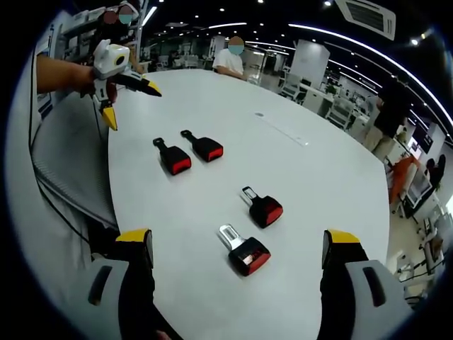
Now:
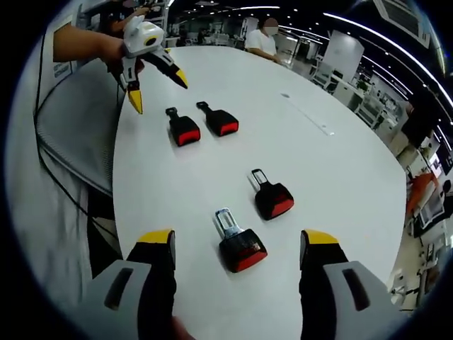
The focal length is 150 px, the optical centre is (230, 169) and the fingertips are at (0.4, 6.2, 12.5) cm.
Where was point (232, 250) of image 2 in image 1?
[240, 257]
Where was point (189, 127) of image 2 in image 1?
[180, 156]
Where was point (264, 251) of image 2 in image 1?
[268, 254]
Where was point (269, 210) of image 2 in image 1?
[263, 219]
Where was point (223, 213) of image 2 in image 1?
[225, 228]
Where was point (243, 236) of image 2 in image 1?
[247, 244]
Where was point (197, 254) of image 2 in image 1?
[209, 266]
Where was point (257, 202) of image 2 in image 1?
[251, 214]
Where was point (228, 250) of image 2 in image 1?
[237, 258]
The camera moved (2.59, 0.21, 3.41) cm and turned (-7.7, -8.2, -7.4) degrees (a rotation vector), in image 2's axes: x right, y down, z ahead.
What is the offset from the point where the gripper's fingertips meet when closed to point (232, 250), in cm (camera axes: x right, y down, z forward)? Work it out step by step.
In image 1: (240, 257)
Lens distortion: large, but it mostly cancels out here
Corrected for the turn = (240, 257) rotated by (7.7, 8.2, 7.4) degrees = (251, 235)
Shift in x = 251 - 232 = 19 px
Pixels from centre = 251 - 230 = 21 px
Depth = (focal length * move right - pixels from centre * move ahead) / shift = (150 * 2.59 - 21 * 3.41) / 19 = (388.5 - 71.61) / 19 = 316.89 / 19 = 16.7 cm
Right of the camera: about 0.3 cm
Down from the camera: about 10.2 cm
Offset = (right, down, depth) - fingertips = (0.3, 10.2, 16.7) - (0.4, 6.2, 12.5) = (-0.1, 4.0, 4.2) cm
Would the fingertips close on that exact spot? no
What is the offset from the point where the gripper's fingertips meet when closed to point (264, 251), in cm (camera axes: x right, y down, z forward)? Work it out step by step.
In image 1: (268, 254)
Lens distortion: too large to triangulate
Depth by eye: about 16.3 cm
Right of the camera: about 4.2 cm
Down from the camera: about 10.3 cm
Offset = (right, down, depth) - fingertips = (4.2, 10.3, 16.3) - (0.4, 6.2, 12.5) = (3.8, 4.1, 3.8) cm
Would the fingertips close on that exact spot? no
